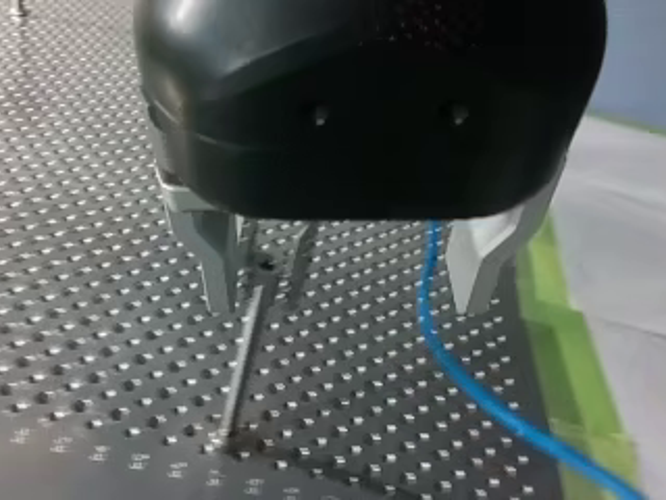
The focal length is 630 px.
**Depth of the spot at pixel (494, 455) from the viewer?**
Maybe 0.37 meters.

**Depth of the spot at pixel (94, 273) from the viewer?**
Maybe 0.41 meters.

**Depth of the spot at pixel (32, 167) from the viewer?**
Maybe 0.48 meters.

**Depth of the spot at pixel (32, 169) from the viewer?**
Maybe 0.48 meters.

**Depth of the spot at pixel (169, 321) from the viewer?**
Maybe 0.39 meters.

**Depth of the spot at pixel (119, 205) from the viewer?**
Maybe 0.47 meters.

